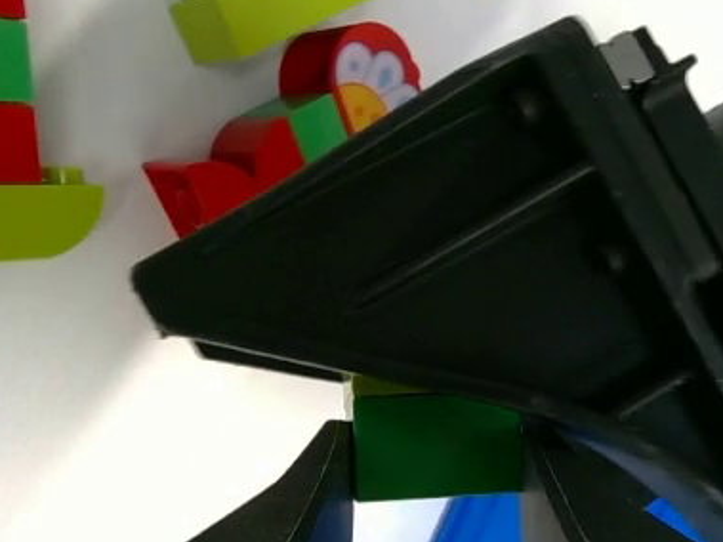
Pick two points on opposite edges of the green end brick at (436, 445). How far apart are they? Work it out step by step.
Physical size ~ 3.0 cm
Opposite edges: (355, 449), (521, 442)
Apparent size = sqrt((521 - 355)**2 + (449 - 442)**2) = 166 px
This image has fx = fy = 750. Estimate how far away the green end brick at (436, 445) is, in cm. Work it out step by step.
Distance = focal length * physical size / apparent size = 750 * 3.0 / 166 = 13.6 cm
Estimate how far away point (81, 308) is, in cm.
23.1
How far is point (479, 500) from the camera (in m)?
0.370
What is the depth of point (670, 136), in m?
0.127
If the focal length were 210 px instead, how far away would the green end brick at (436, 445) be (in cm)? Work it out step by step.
Distance = focal length * physical size / apparent size = 210 * 3.0 / 166 = 3.8 cm
